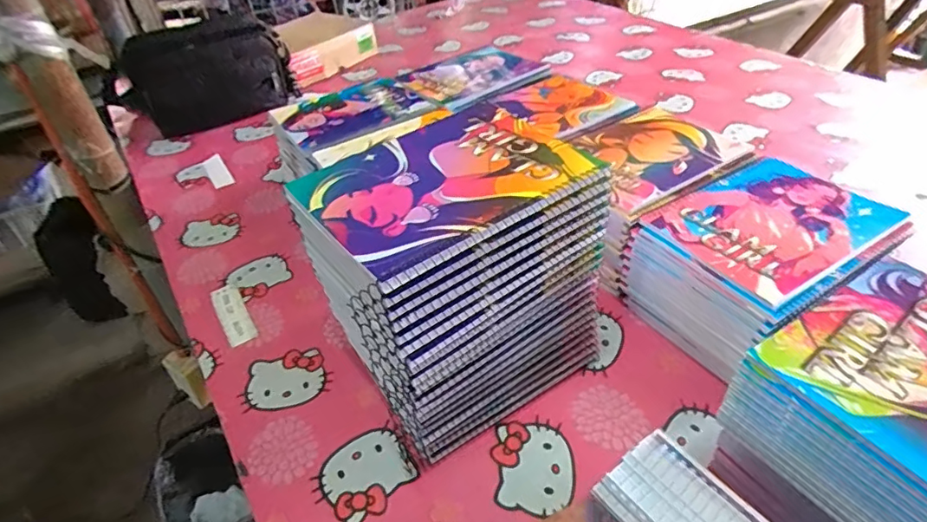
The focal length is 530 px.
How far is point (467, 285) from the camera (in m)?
0.391
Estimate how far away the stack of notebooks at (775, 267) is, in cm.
53.6
